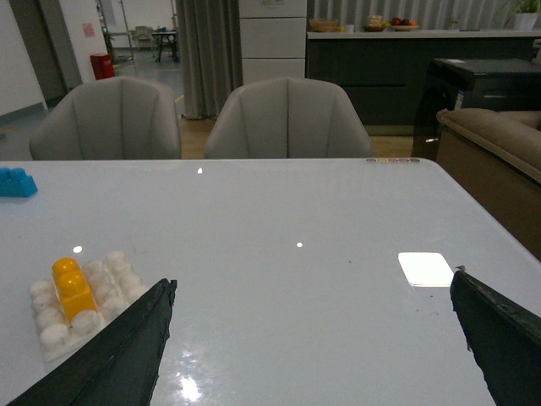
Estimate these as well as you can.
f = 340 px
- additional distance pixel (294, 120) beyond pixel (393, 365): 619 mm
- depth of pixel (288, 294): 466 mm
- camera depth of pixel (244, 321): 424 mm
